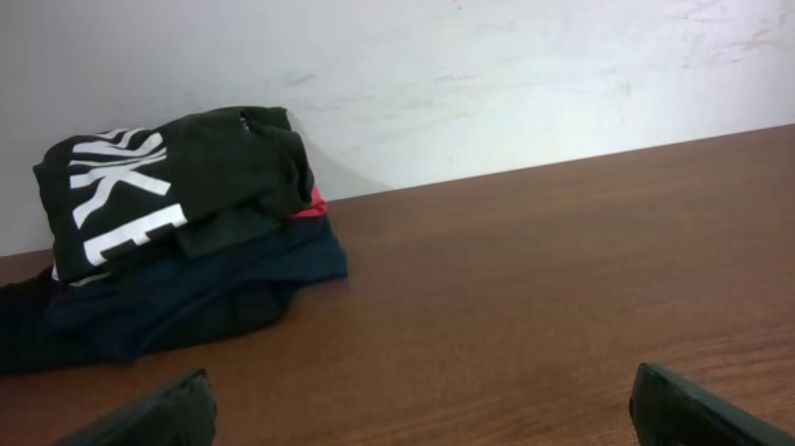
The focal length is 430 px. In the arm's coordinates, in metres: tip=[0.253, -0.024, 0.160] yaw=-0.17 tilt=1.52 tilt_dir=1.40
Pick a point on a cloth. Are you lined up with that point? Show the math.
Cloth: at (134, 182)
Going straight down, the gripper lands: below the image
Error right in the image ≈ -0.261 m
Error up in the image ≈ 0.283 m
Image right, in the arm's axes = (cos(yaw), sin(yaw)) = (cos(-0.17), sin(-0.17)) = (0.986, -0.169)
Image up, in the arm's axes = (-sin(yaw), cos(yaw)) = (0.169, 0.986)
Move = error right × image right + error up × image up = -0.261 × (0.986, -0.169) + 0.283 × (0.169, 0.986) = (-0.210, 0.323) m
Target = tip + move = (0.253, -0.024) + (-0.210, 0.323) = (0.043, 0.299) m
Length of the move = √((-0.210)² + 0.323²) = 0.385 m
Lined up (within 0.02 m)? 0.385 ≥ 0.02, so no
